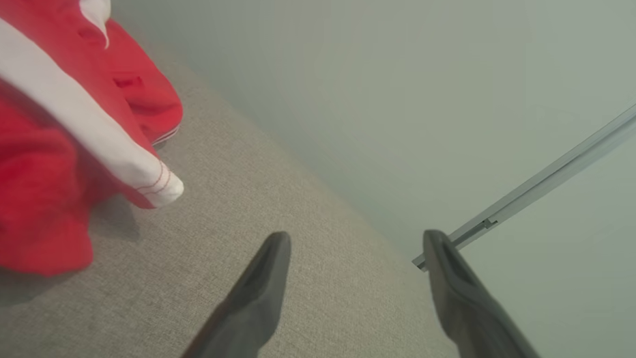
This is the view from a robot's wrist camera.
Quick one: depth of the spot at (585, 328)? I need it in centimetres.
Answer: Roughly 98.2 centimetres.
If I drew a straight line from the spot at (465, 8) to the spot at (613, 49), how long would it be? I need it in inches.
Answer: 13.3 inches or so.
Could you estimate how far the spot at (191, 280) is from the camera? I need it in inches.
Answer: The depth is 9.0 inches.
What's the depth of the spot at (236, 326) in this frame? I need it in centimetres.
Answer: The depth is 7.1 centimetres.
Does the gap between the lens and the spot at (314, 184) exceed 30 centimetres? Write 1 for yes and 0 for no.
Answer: 1
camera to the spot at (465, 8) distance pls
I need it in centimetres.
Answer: Close to 65.8 centimetres.
